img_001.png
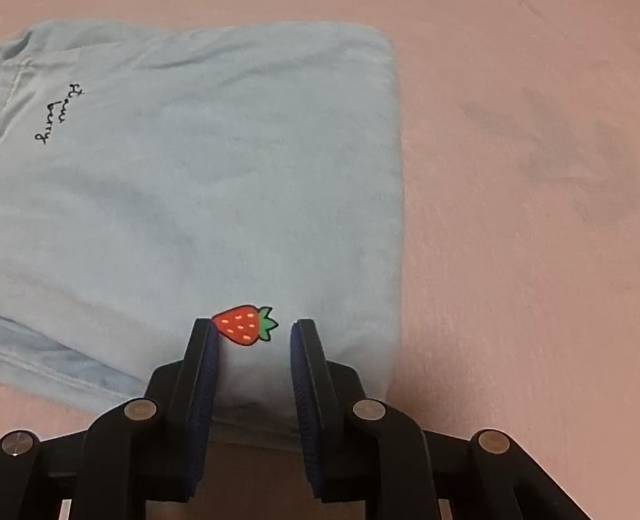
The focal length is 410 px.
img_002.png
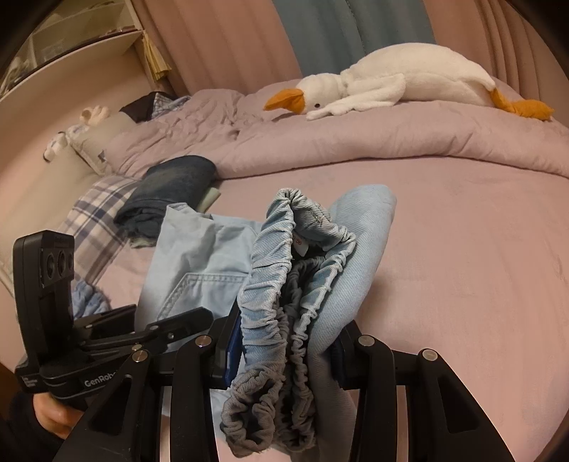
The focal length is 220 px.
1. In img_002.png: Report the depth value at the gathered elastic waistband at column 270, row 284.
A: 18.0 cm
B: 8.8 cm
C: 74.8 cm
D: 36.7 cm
B
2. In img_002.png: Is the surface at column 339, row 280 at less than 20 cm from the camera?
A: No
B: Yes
B
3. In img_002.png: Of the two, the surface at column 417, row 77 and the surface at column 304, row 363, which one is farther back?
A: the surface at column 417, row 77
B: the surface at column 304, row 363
A
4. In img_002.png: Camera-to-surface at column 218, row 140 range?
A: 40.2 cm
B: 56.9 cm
B
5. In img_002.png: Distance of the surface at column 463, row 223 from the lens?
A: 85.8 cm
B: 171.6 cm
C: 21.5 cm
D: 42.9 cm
C
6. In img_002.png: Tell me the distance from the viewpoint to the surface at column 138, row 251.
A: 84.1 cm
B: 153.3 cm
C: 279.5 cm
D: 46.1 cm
D
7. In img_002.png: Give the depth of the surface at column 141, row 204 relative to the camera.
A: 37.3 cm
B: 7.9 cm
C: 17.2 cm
A
